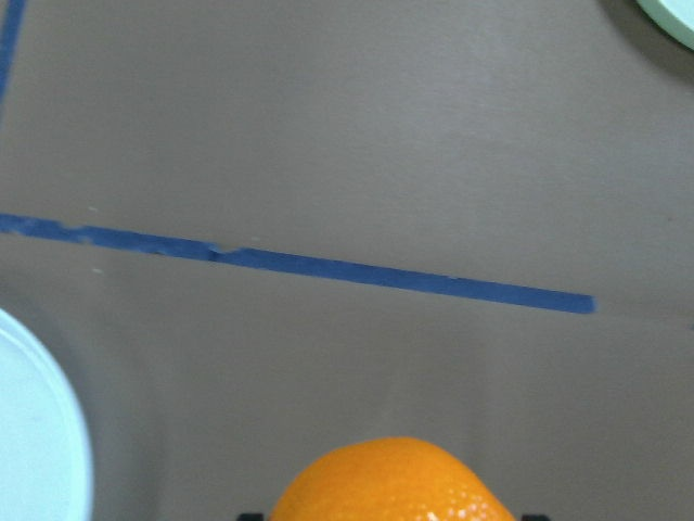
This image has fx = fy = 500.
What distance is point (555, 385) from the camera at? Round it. That's 25 cm.
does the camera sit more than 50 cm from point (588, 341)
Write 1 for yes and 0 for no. 0
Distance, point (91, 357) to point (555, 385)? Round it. 23 cm
